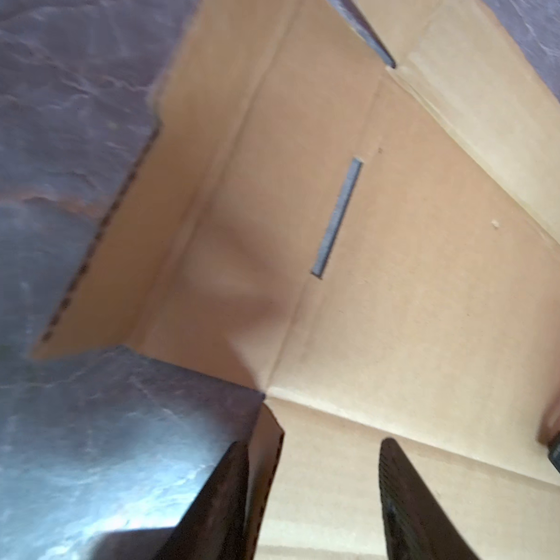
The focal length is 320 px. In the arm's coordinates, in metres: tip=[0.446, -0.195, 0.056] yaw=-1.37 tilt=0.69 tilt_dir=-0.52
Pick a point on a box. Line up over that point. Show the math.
Box: pixel (433, 321)
Going straight down, the gripper lands at: (272, 415)
Offset right in the picture ≈ 0.096 m
Offset up in the picture ≈ 0.029 m
Picture right, in the arm's axes = (cos(yaw), sin(yaw)) = (cos(-1.37), sin(-1.37)) = (0.199, -0.980)
Picture up, in the arm's axes = (-sin(yaw), cos(yaw)) = (0.980, 0.199)
Move = offset right × picture right + offset up × picture up = 0.096 × (0.199, -0.980) + 0.029 × (0.980, 0.199) = (0.048, -0.088) m
Goal = tip + move = (0.446, -0.195) + (0.048, -0.088) = (0.494, -0.283) m
Length of the move = √(0.048² + (-0.088)²) = 0.100 m
Lined up before moving (within 0.02 m)? 0.100 ≥ 0.02, so no
